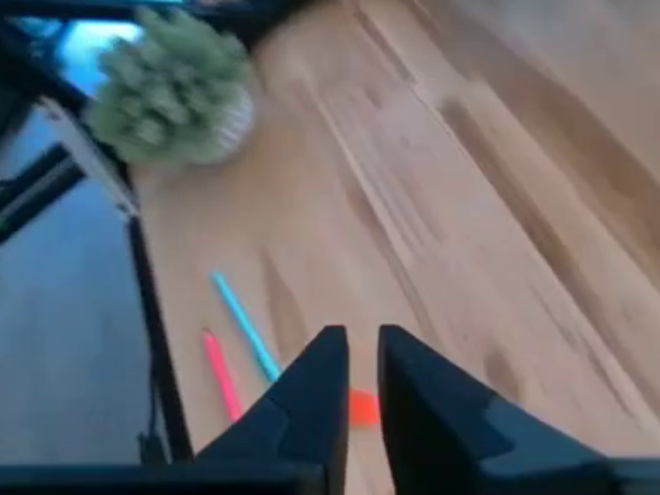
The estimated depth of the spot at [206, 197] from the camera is 57 cm.
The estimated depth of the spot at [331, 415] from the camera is 7 cm.
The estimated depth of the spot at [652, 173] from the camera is 38 cm.
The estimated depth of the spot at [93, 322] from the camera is 197 cm.
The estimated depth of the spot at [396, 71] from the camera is 52 cm.
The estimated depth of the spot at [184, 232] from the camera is 57 cm.
